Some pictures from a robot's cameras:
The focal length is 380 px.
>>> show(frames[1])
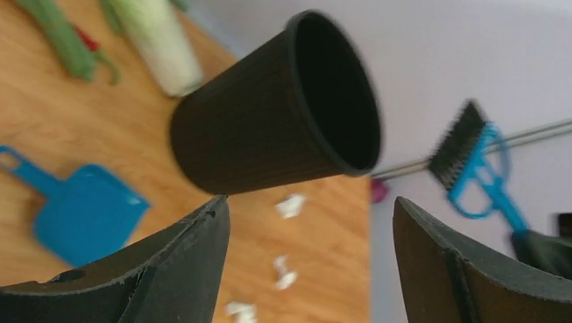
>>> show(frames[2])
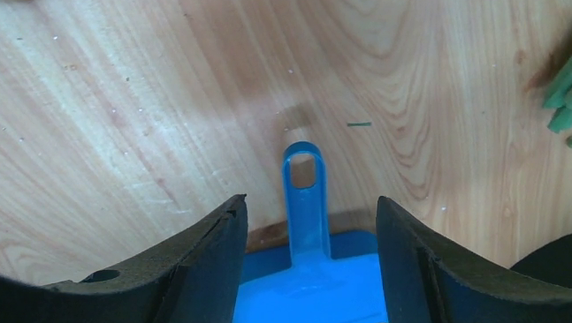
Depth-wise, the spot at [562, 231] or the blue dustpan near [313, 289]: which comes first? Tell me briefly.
Closer: the blue dustpan near [313, 289]
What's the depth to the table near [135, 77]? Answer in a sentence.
The table near [135, 77] sits about 17 centimeters away.
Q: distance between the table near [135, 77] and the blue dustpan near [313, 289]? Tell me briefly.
Approximately 16 centimeters.
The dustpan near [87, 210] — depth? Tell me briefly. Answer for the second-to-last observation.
Somewhere near 49 centimeters.
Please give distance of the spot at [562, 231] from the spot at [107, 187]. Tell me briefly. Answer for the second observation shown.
Roughly 32 centimeters.
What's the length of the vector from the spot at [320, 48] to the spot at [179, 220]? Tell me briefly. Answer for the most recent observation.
Roughly 12 centimeters in a straight line.
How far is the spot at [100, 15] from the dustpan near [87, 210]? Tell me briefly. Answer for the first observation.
Somewhere around 29 centimeters.
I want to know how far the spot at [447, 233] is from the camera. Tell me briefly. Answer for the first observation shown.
10 centimeters or so.
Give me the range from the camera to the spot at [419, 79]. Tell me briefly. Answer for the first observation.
Somewhere near 83 centimeters.
